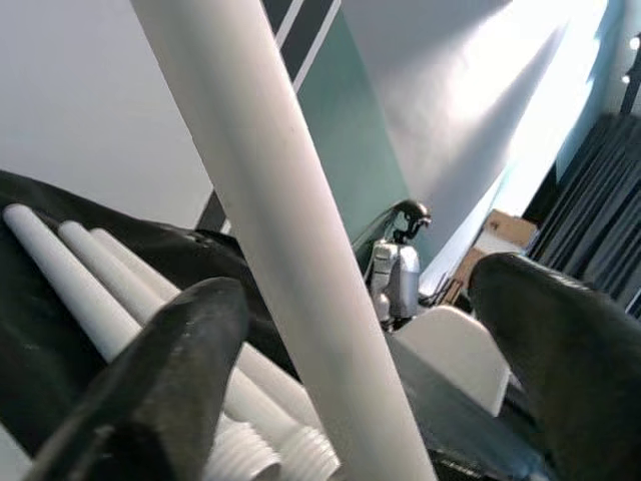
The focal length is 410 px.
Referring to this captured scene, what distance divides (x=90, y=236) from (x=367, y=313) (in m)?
0.34

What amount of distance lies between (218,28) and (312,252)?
0.191 feet

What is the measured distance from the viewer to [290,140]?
0.325ft

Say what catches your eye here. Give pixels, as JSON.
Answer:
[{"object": "leg", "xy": [281, 229]}]

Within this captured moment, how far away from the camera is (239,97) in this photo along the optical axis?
0.10 m

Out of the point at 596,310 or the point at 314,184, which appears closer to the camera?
the point at 596,310

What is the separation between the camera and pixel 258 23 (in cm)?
10.1

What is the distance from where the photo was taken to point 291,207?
97 mm

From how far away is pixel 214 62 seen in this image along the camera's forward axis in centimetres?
9.8

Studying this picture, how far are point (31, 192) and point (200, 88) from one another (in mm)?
430

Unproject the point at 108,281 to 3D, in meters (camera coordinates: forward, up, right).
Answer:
(0.312, -0.030, -0.168)

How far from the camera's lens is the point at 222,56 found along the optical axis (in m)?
0.10

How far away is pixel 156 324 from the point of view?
0.07 meters

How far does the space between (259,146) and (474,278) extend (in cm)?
6.3

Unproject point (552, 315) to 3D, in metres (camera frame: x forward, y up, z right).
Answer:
(0.075, -0.014, 0.042)

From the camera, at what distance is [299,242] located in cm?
9.9

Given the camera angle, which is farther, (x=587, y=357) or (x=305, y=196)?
(x=305, y=196)

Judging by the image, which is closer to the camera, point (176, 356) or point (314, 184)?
point (176, 356)
